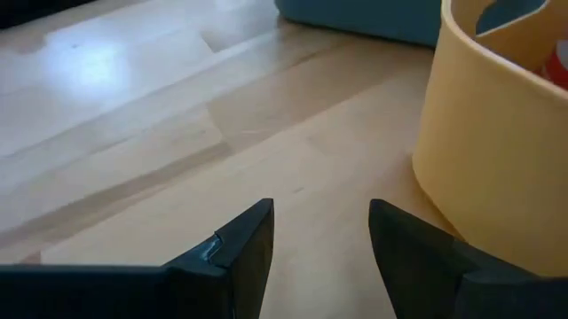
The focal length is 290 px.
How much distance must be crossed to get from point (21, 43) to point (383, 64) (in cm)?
29.6

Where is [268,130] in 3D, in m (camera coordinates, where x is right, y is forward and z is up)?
(-0.011, 0.174, 0.019)

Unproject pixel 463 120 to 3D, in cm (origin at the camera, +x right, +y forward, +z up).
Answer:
(5.8, 9.3, 1.4)

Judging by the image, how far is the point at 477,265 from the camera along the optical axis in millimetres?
59

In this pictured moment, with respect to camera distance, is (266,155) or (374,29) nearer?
(266,155)

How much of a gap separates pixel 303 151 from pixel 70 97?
171 mm

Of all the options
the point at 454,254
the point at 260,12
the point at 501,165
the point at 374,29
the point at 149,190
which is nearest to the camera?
the point at 454,254

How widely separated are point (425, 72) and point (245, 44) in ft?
0.433

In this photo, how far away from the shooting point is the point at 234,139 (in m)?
0.173

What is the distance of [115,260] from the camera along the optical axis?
0.452 feet

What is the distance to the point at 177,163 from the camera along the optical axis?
0.545 ft

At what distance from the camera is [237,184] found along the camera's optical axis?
0.156 metres

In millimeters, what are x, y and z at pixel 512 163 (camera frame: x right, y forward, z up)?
(67, 84, 0)

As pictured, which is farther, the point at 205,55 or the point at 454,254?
the point at 205,55

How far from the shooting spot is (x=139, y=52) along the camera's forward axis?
8.83 inches

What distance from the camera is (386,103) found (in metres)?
0.180

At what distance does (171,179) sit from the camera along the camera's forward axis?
0.526 ft

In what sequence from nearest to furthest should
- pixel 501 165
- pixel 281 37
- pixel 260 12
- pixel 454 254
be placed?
pixel 454 254, pixel 501 165, pixel 281 37, pixel 260 12

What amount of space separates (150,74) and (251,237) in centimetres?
18.3

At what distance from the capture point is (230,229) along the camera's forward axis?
0.255 ft

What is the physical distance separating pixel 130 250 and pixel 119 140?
0.241ft

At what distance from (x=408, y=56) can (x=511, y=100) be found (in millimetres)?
141
